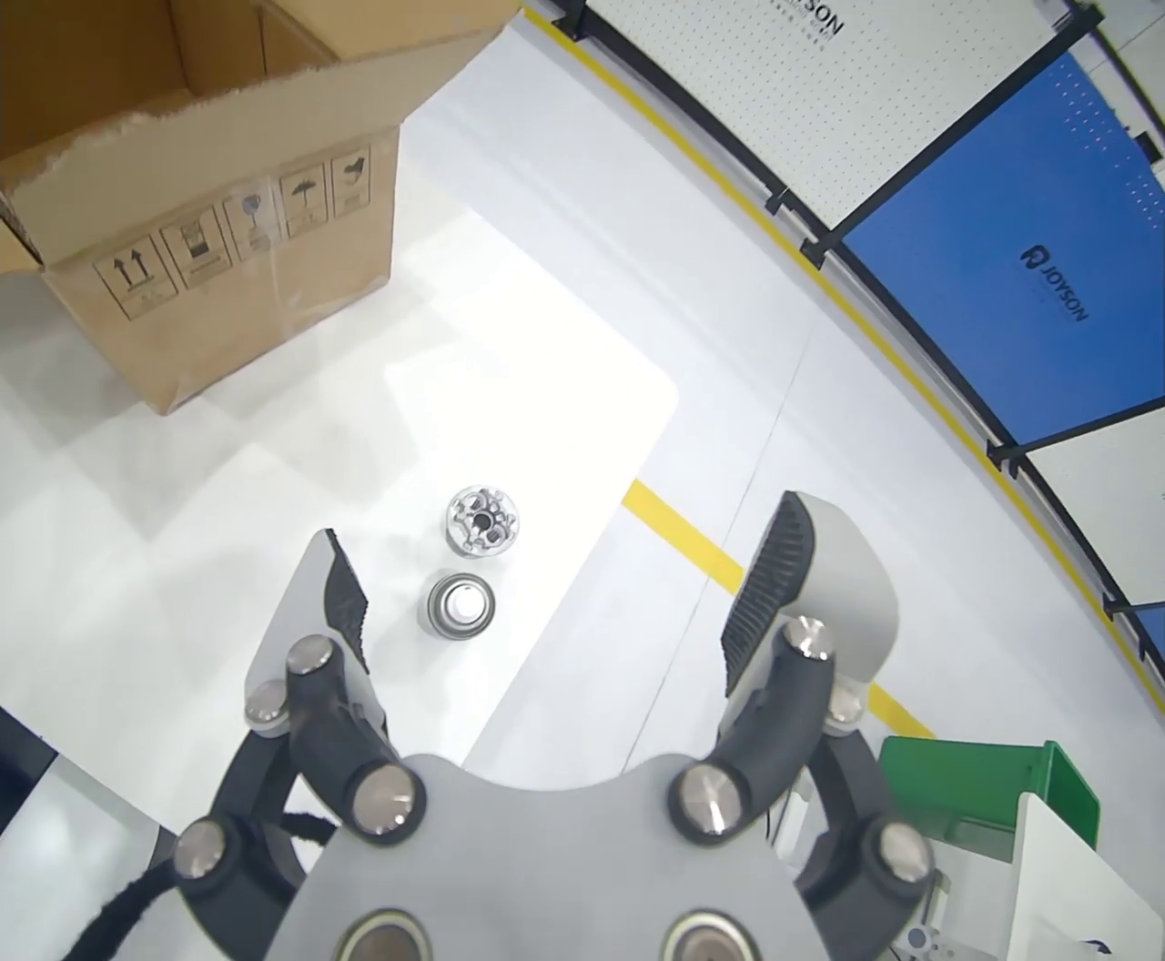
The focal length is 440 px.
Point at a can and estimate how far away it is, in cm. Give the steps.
Location: (460, 607)
Endpoints: (426, 606), (495, 606)
Size in pixels = 495 - 426 = 69 px
Real size ≈ 4.5 cm
Depth = focal length * real size / size in pixels = 440 * 4.5 / 69 = 28.7 cm
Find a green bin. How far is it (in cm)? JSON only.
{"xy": [974, 781], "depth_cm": 108.3}
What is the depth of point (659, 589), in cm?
113.2
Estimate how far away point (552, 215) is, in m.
1.426
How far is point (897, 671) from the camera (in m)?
1.441
